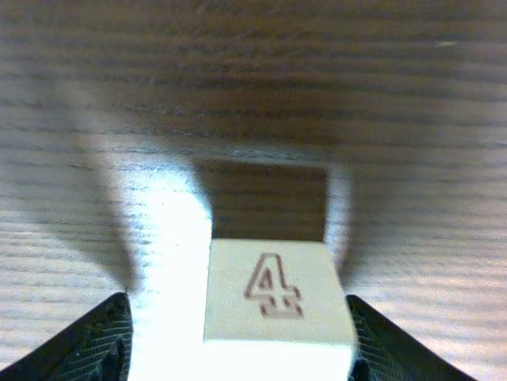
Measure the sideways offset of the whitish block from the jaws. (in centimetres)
right: 1.0 cm
